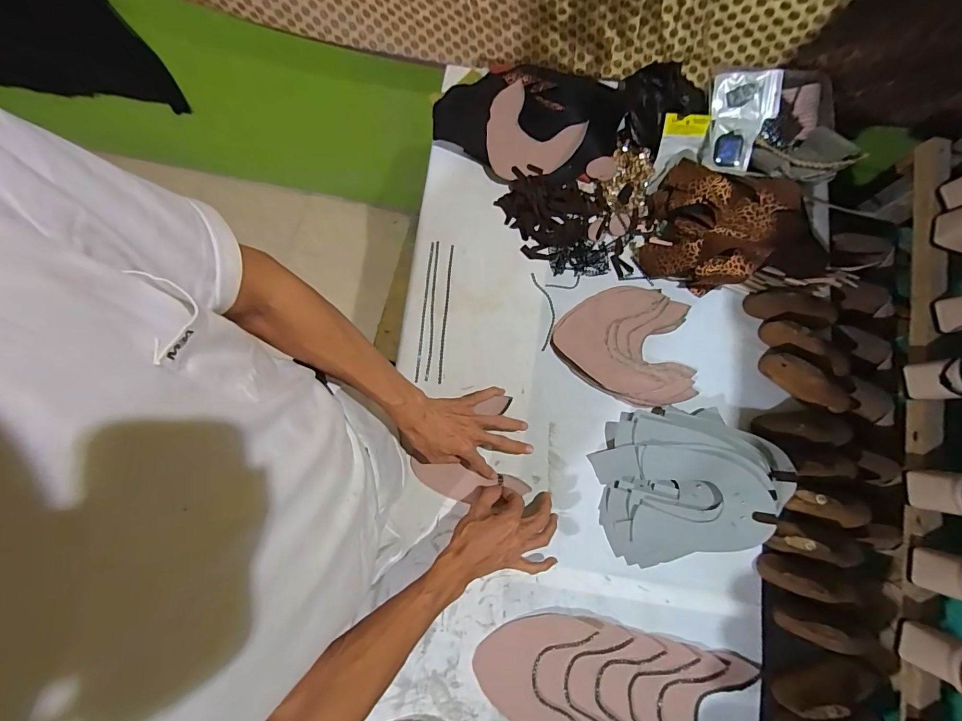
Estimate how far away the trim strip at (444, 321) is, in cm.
67.4
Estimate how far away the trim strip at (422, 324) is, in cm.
67.2
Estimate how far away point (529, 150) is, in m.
0.688
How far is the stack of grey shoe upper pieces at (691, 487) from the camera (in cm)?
57.7
